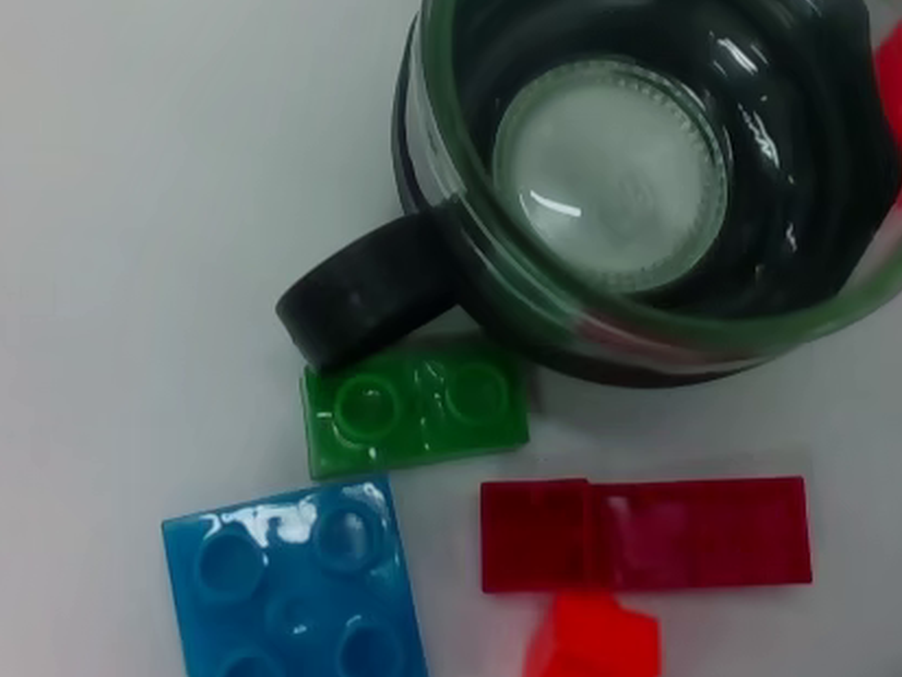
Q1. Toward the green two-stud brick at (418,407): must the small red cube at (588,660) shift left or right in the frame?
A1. left

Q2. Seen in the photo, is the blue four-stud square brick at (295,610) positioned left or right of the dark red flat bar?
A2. left

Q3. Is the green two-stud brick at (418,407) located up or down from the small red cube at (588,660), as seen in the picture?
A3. up

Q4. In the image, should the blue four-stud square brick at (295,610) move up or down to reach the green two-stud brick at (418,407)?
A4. up

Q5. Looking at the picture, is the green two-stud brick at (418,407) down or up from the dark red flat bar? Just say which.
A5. up

